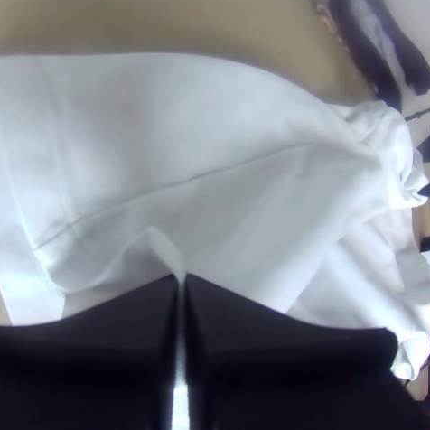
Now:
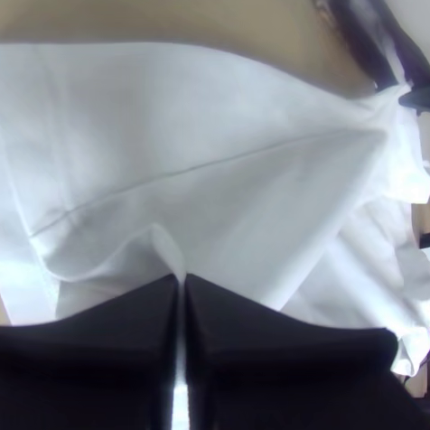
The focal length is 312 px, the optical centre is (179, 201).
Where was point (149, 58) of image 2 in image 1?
[151, 67]
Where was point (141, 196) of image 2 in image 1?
[144, 207]
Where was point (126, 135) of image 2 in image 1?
[129, 145]
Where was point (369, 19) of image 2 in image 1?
[369, 23]
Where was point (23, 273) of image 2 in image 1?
[28, 285]
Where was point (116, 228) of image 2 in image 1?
[119, 239]
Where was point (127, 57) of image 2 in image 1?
[129, 66]
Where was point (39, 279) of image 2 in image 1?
[43, 291]
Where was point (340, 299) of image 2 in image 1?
[340, 305]
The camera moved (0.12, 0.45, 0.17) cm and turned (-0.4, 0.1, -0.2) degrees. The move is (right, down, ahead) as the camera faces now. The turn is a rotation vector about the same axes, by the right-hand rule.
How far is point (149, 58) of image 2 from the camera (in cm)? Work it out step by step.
In image 1: (151, 67)
Lens distortion: too large to triangulate
Estimated depth ≈ 19.3 cm
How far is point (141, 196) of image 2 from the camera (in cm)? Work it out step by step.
In image 1: (144, 207)
Lens distortion: small
Without the rotation = (144, 207) rotated by (0.4, -0.1, 0.2) degrees = (143, 205)
Parallax in y = 205 - 196 = 9 px, too small to triangulate
Estimated depth ≈ 16.8 cm
